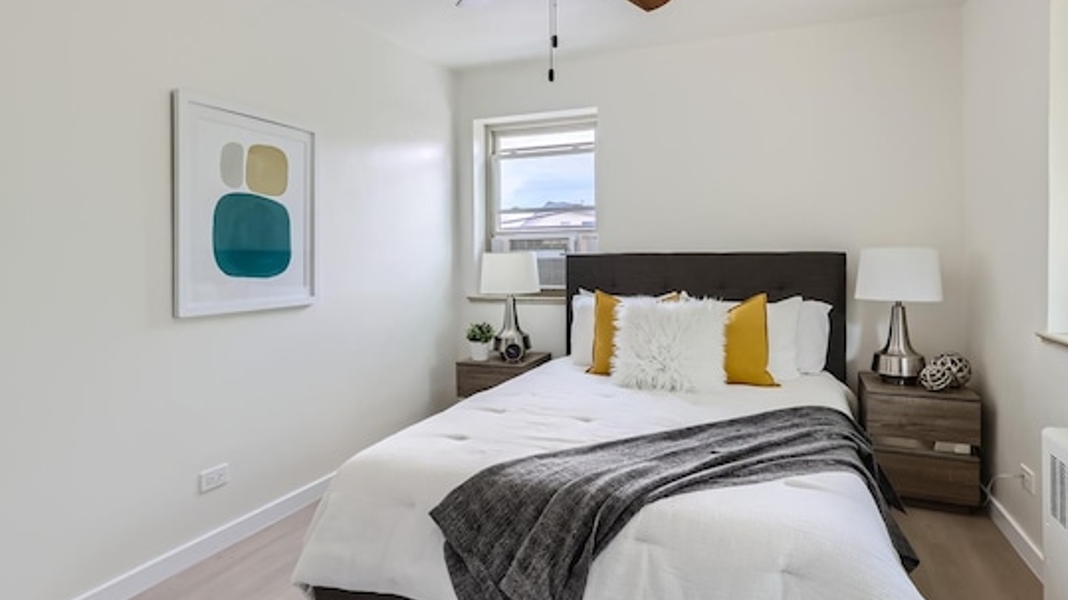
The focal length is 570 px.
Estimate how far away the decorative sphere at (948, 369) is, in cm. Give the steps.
Edge pixels: (930, 364), (971, 364)
Real size ≈ 20.1 cm
Size in pixels = 971 - 930 = 41 px
Depth = focal length * real size / size in pixels = 570 * 20.1 / 41 = 279.4 cm
